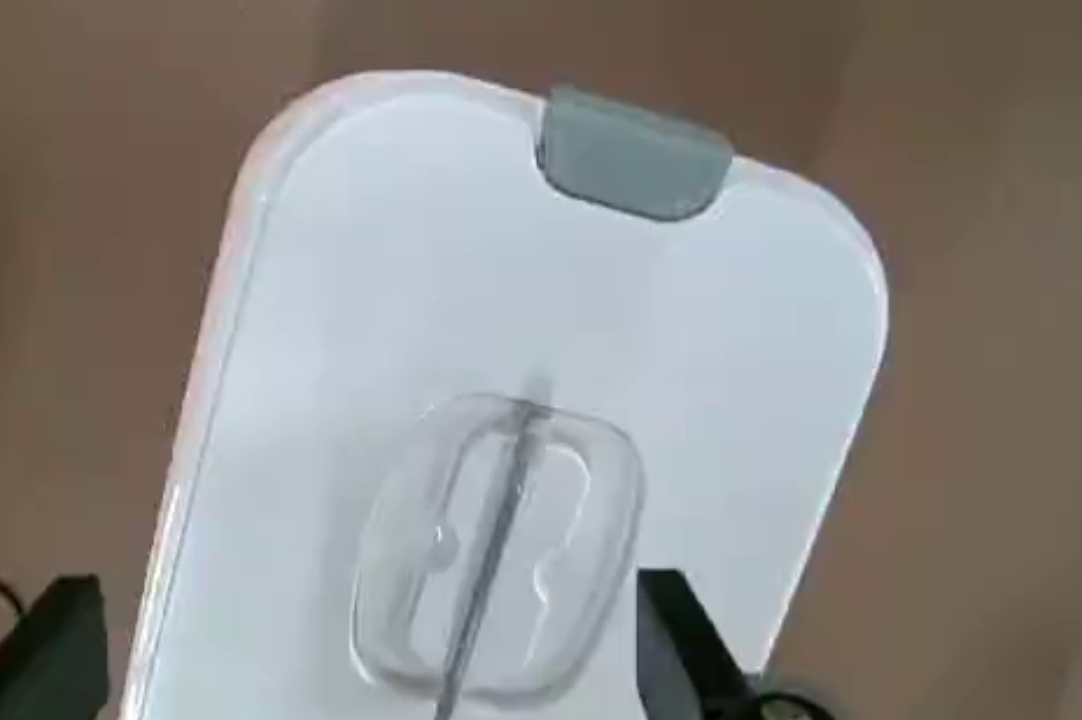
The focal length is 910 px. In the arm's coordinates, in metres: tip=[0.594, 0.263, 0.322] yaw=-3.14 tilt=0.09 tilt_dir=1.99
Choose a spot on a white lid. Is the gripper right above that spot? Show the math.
White lid: pixel (402, 280)
Where the gripper would land: (387, 329)
Error right in the picture: about 0.005 m
Error up in the picture: about 0.018 m
Picture right, in the arm's axes = (cos(yaw), sin(yaw)) = (cos(-3.14), sin(-3.14)) = (-1.000, -0.002)
Picture up, in the arm's axes = (-sin(yaw), cos(yaw)) = (0.002, -1.000)
Move = error right * picture right + error up * picture up = 0.005 * (-1.000, -0.002) + 0.018 * (0.002, -1.000) = (-0.005, -0.018) m
Target = tip + move = (0.594, 0.263) + (-0.005, -0.018) = (0.589, 0.245) m
Distance to move = sqrt((-0.005)^2 + (-0.018)^2) = 0.019 m
Lined up (within 0.02 m)? 0.019 < 0.02, so yes
